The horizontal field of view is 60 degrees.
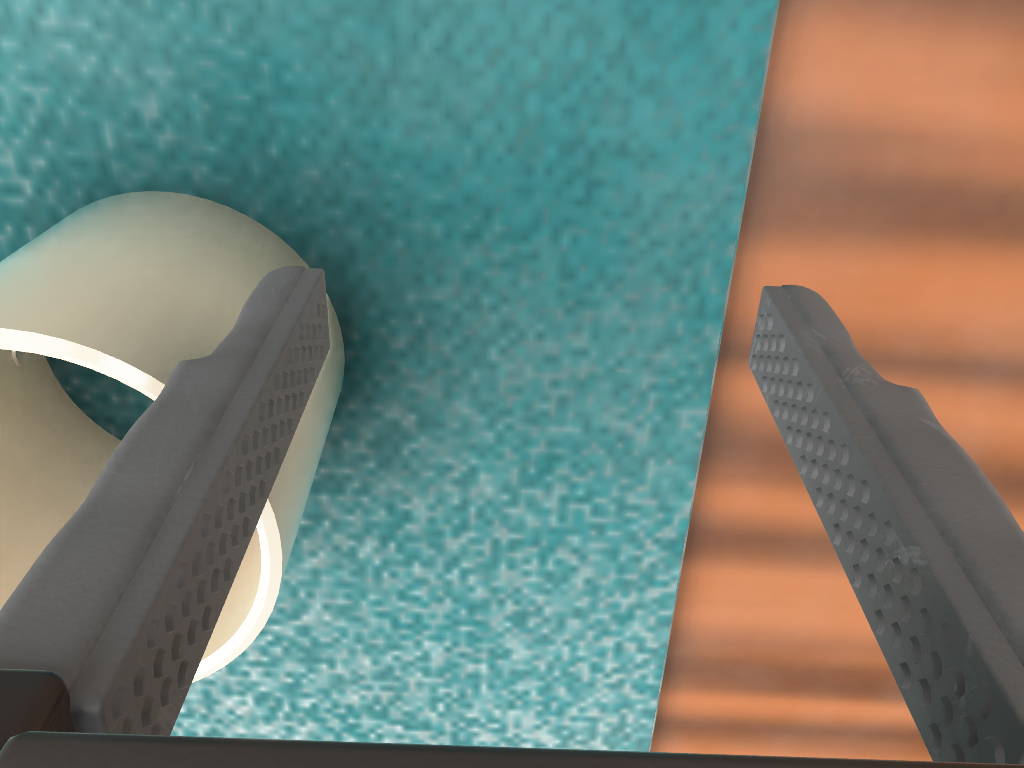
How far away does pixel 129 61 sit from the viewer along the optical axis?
20.3 centimetres

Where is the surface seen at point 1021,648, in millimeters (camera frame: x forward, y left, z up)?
(85, -49, -26)

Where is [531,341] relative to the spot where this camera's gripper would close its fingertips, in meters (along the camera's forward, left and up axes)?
(0.070, 0.000, -0.001)

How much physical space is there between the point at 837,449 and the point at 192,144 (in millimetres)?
166

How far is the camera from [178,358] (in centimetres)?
16.1

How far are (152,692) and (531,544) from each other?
0.624 feet

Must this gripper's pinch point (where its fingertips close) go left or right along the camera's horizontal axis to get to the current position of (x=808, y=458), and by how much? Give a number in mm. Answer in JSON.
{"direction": "right", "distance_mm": 40}

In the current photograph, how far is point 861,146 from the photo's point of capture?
0.221m

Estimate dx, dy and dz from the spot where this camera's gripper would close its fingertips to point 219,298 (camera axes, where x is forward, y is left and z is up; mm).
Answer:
(17, 67, 5)

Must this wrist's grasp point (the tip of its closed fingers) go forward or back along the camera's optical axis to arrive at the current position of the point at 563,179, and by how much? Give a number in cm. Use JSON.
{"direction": "forward", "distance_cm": 4.8}

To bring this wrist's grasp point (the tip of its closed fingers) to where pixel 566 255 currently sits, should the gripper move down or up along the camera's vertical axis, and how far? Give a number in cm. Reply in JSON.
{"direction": "up", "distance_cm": 2.0}

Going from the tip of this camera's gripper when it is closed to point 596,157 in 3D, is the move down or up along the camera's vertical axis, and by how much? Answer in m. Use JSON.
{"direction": "up", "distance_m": 0.042}

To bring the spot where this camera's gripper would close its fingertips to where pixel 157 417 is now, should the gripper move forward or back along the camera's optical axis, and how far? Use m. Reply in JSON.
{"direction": "back", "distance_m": 0.052}

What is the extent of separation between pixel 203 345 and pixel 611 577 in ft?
0.519

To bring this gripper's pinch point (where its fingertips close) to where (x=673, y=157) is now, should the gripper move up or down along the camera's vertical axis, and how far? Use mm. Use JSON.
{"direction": "up", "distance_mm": 42}

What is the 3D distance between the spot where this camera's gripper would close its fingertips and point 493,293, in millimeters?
65

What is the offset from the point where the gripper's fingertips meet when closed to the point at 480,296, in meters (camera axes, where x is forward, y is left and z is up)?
(0.064, 0.014, 0.010)

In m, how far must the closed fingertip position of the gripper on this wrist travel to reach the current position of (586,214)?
0.061

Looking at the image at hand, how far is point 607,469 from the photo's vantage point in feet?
0.847

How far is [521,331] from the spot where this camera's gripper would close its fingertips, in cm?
6.9
